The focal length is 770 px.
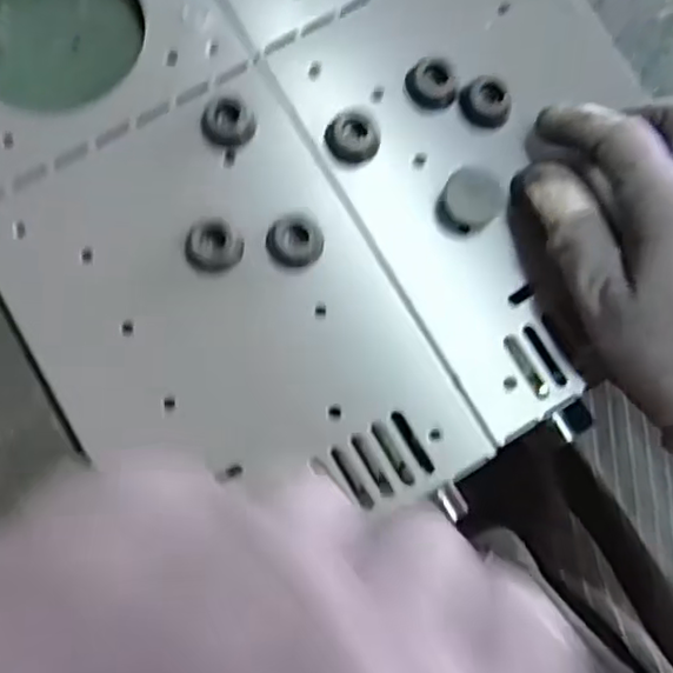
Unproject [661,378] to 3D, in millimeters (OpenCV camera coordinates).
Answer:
(125, 16, 302)

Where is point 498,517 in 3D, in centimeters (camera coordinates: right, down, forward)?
(9.8, 10.9, 47.5)

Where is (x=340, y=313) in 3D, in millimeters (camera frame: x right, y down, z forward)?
(2, -10, 334)

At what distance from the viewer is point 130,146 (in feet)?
1.102

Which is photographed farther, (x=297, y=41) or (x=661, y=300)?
(x=297, y=41)

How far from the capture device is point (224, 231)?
0.321 metres

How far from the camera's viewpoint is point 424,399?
0.333 metres

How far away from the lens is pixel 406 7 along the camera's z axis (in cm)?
35.6

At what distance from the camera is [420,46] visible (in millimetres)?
354

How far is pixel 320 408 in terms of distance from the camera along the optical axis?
12.96 inches

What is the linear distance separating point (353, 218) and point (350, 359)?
0.063 m

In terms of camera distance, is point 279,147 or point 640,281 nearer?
point 640,281

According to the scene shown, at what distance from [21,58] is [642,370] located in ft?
1.004

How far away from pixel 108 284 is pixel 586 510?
0.310 metres

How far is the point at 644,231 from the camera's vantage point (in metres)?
0.298

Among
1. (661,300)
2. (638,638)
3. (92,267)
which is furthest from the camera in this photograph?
(638,638)

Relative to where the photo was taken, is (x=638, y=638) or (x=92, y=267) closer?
(x=92, y=267)

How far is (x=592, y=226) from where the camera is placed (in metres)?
0.308

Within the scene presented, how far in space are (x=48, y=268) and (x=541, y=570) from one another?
310 mm

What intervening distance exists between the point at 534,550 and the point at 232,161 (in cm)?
28.0

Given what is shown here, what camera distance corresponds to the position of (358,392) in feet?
1.085

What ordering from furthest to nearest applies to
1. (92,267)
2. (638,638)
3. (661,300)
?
(638,638), (92,267), (661,300)

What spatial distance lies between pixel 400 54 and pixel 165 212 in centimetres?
13.2
